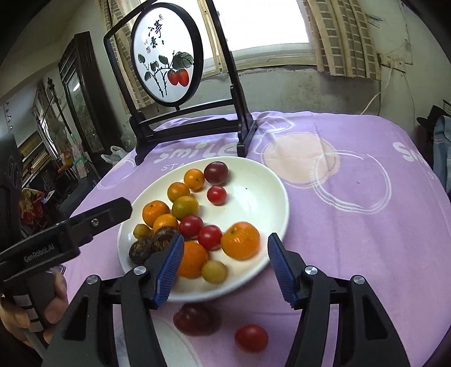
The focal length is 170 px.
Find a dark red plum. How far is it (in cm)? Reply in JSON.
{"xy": [194, 318], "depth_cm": 12.9}
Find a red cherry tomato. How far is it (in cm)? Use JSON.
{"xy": [251, 337], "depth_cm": 11.1}
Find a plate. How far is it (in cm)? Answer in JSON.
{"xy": [254, 183], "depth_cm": 27.4}
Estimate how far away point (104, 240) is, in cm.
27.6
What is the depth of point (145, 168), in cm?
43.7
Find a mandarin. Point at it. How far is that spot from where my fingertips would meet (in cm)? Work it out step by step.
Where the fingertips would meet: pixel (228, 240), depth ≈ 12.9 cm
Mandarin: pixel (240, 240), depth ≈ 17.6 cm
Ahead = object depth − fingertip depth = 17.6 − 12.9 = 4.7 cm
Right of the fingertips ≈ 1.4 cm
Down from the fingertips ≈ 1.4 cm
Straight-line distance = √(ahead² + right² + down²) = √(4.7² + 1.4² + 1.4²) = 5.1 cm
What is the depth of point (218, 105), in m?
0.371
